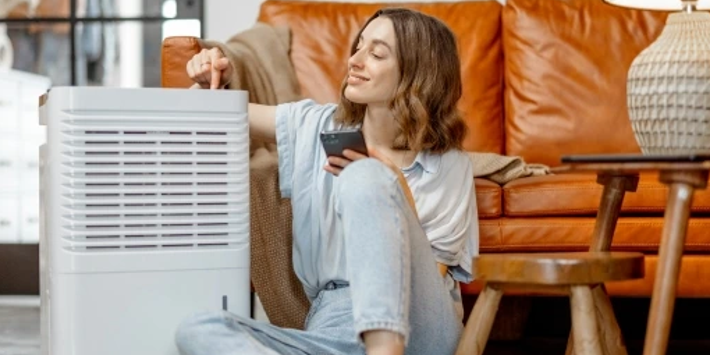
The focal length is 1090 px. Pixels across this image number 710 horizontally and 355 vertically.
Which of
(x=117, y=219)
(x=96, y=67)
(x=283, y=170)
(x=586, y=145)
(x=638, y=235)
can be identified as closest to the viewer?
(x=117, y=219)

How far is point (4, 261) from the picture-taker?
4052 mm

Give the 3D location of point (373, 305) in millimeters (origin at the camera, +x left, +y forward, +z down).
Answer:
(-26, 1508, 177)

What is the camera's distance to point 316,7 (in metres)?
3.09

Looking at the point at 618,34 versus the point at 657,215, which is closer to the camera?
the point at 657,215

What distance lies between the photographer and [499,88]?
303 cm

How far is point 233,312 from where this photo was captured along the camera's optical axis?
1.63 metres

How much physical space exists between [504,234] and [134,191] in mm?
1030

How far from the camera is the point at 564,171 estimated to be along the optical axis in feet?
5.12

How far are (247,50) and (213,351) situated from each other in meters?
1.20

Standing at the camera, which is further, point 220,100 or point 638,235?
point 638,235

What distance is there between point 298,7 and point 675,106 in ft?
5.34

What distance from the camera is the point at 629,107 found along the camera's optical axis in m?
1.70

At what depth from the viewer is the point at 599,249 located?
1.78 meters

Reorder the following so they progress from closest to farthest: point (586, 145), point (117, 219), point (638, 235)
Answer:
point (117, 219), point (638, 235), point (586, 145)

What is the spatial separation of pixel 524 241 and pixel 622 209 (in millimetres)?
224

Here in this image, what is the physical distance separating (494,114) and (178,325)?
1.59 meters

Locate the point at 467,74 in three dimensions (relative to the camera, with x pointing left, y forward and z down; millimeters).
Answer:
(-308, 2998, -284)

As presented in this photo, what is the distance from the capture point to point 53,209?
5.07 feet

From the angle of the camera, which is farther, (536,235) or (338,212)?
(536,235)

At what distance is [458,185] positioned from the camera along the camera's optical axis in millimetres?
1918

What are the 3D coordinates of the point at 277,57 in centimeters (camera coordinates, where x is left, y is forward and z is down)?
(20, 282, -31)

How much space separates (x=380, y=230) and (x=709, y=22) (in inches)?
26.8
